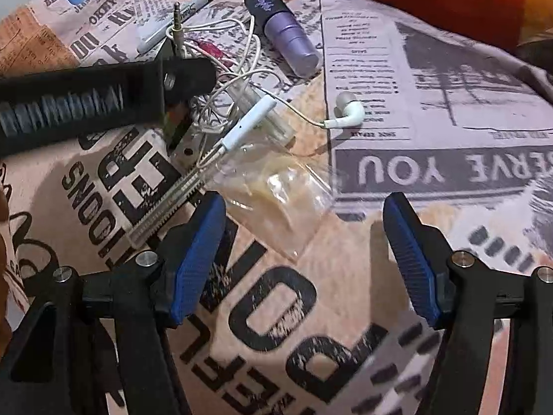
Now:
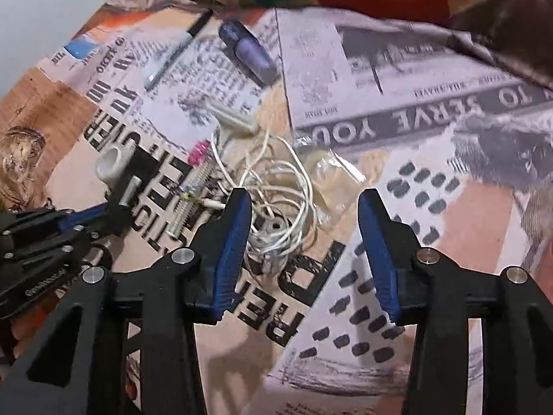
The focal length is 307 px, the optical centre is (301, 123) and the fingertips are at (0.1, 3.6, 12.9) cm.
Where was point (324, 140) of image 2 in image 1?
[376, 176]
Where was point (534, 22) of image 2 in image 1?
out of view
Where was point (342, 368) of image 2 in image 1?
out of view
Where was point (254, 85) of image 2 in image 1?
[282, 76]
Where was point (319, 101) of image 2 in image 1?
[371, 117]
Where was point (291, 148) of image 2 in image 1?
[327, 178]
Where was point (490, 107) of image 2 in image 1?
out of view
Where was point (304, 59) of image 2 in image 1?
[353, 57]
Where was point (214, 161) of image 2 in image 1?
[214, 169]
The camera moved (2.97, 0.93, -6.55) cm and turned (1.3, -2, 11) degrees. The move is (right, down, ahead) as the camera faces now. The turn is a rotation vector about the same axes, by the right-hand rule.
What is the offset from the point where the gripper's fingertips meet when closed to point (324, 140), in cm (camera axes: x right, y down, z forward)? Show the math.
In image 1: (376, 176)
Lens distortion: small
Corrected for the turn = (376, 176) rotated by (-1.3, 2, -11) degrees = (397, 167)
Parallax in x = 397 - 324 = 73 px
Pixels from centre = 397 - 301 = 96 px
Depth = (focal length · move right - pixels from centre · move ahead) / parallax = (307 · 2.97 - 96 · (-6.55)) / 73 = (911.79 - (-628.8)) / 73 = 1540.59 / 73 = 21.1 cm
Right of the camera = (x - centre x) · depth / focal length = (324 - 301) · 21.1 / 307 = 1.6 cm
Down from the camera = (y - centre y) · depth / focal length = (140 - 123) · 21.1 / 307 = 1.2 cm
From the fingertips = (right, down, depth) - fingertips = (1.6, 1.2, 21.1) - (0.1, 3.6, 12.9) = (1.5, -2.4, 8.2) cm
Between the fingers? no
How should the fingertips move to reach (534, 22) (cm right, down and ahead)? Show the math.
In image 1: out of view, so can't triangulate
Depth by eye ≈ 20.6 cm
Right of the camera ≈ 21.1 cm
Down from the camera ≈ -9.1 cm
From the fingertips = (right, down, depth) - fingertips = (21.1, -9.1, 20.6) - (0.1, 3.6, 12.9) = (21.0, -12.7, 7.7) cm
Between the fingers? no
